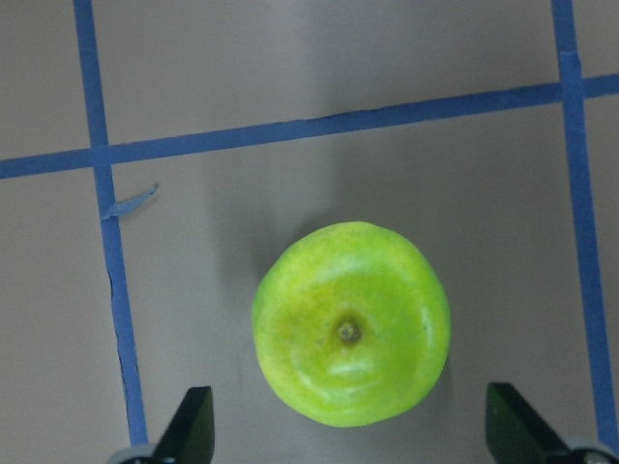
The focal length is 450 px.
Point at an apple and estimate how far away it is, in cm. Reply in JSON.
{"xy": [351, 324], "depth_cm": 16.9}
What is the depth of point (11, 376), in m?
0.238
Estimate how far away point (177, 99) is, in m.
0.228
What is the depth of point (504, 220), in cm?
22.0
